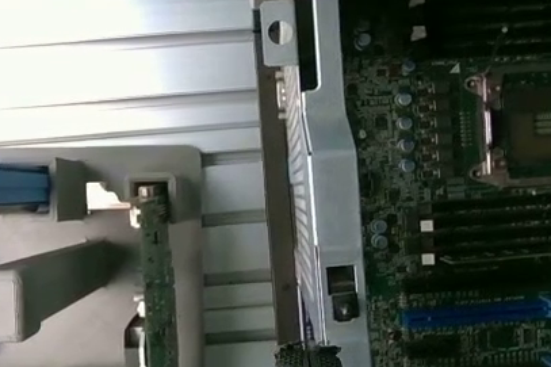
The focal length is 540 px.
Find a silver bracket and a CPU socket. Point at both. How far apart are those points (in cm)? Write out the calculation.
Silver bracket: pixel (278, 11), depth ~ 19.8 cm
CPU socket: pixel (546, 113), depth ~ 33.4 cm
Gap in the image plane ~ 17.0 cm
Depth gap = 33.4 - 19.8 = 13.6 cm
Total distance = sqrt(gap in the image plane**2 + depth gap**2) = sqrt(17.0**2 + 13.6**2) = 21.8 cm
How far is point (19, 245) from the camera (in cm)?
34.9
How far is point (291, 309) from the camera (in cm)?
34.3
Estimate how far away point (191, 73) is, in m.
0.350
